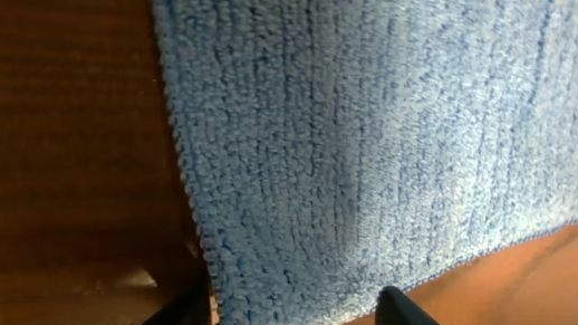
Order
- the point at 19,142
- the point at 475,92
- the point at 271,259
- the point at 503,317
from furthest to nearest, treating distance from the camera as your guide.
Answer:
the point at 503,317, the point at 475,92, the point at 271,259, the point at 19,142

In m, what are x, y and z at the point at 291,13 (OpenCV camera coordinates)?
(0.001, -0.034, 0.083)

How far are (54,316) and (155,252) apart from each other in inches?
0.99

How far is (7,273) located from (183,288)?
0.037m

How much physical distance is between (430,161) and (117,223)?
0.297 feet

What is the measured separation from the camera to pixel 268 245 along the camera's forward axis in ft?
0.307

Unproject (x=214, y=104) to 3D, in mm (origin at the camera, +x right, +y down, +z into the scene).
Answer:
(-17, -13, 81)

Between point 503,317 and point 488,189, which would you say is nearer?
point 488,189

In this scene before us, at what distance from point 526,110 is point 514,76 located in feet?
0.048

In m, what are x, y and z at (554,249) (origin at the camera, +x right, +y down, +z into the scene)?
(0.126, 0.042, 0.169)

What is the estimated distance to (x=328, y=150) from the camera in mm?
97

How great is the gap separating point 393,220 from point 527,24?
78mm

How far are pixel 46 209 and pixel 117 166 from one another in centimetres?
1.6

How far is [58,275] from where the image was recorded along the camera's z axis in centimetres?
7.8

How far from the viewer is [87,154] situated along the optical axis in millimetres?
75

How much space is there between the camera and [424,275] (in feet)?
0.413

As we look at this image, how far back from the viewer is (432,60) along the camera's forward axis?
105 mm

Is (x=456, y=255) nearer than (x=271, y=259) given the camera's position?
No

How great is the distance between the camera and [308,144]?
0.094 m

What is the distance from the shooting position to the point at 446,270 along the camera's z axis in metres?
0.131

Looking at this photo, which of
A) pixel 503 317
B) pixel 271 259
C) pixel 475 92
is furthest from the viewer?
pixel 503 317

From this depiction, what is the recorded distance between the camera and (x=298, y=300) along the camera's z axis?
9.7 centimetres
